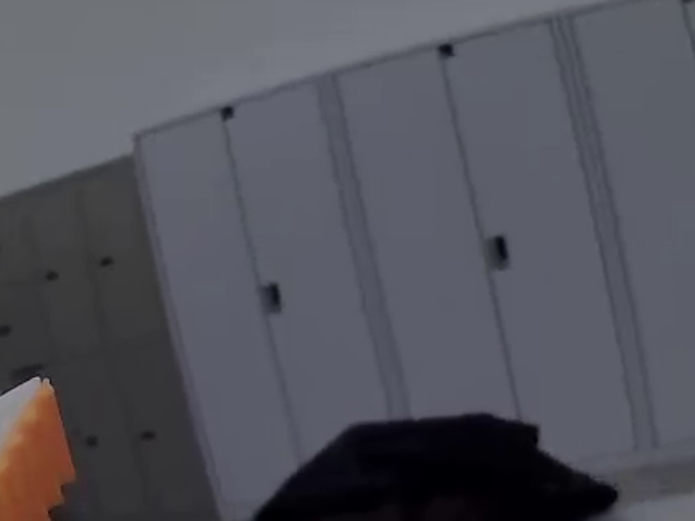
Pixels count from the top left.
is the spot at pixel (47,23) behind the spot at pixel (454,178) depth-wise
Yes or no?
yes
is the spot at pixel (68,114) behind the spot at pixel (385,342) depth-wise
Yes or no?
yes
is the spot at pixel (553,388) behind the spot at pixel (32,305) depth-wise
Yes or no?
no
Give the depth of the spot at pixel (124,393) relative to the camera. Answer in m.
4.29 m
What is the Euclidean distance between the spot at pixel (385,342) and the spot at pixel (553,388)? Answer in m.
0.75 m
